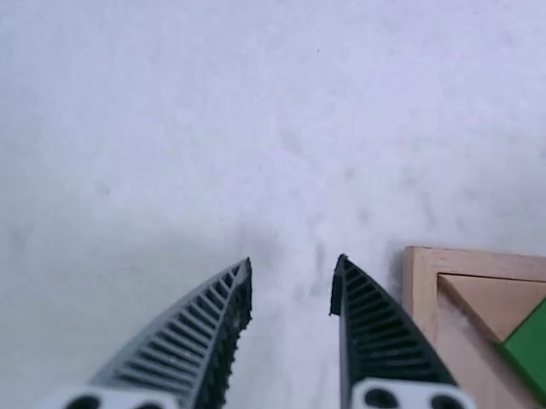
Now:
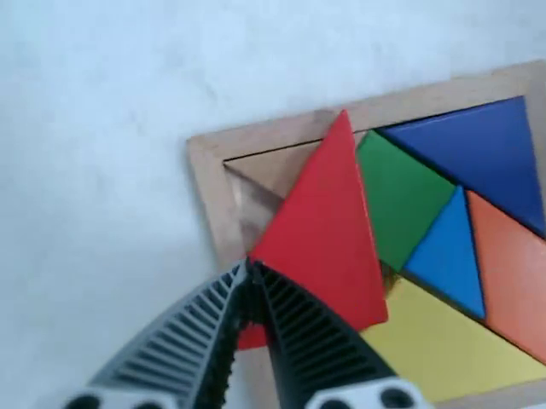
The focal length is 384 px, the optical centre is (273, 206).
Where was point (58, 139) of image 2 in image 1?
[295, 229]
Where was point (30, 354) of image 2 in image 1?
out of view
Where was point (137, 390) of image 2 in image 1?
on the gripper
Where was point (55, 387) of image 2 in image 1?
out of view
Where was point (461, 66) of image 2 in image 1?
out of view
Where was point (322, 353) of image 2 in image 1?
on the gripper
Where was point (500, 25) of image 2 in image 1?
out of view
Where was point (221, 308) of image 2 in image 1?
on the gripper
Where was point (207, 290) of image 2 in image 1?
on the gripper
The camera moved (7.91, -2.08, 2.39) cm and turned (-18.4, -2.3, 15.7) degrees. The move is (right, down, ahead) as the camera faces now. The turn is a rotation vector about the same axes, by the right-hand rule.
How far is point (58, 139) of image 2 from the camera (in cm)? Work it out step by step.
In image 1: (295, 229)
Lens distortion: small
With the camera's turn undone = (295, 229) rotated by (18.4, 2.3, -15.7) degrees = (300, 95)
Parallax in x = 300 - 58 = 242 px
Pixels from centre = 300 - 273 = 27 px
Depth = (focal length · move right - pixels from centre · move ahead) / parallax = (384 · 7.91 - 27 · 2.39) / 242 = (3037.44 - 64.53) / 242 = 2972.91 / 242 = 12.3 cm
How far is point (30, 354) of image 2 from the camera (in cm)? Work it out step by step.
In image 1: out of view, so can't triangulate
Depth by eye ≈ 13.4 cm
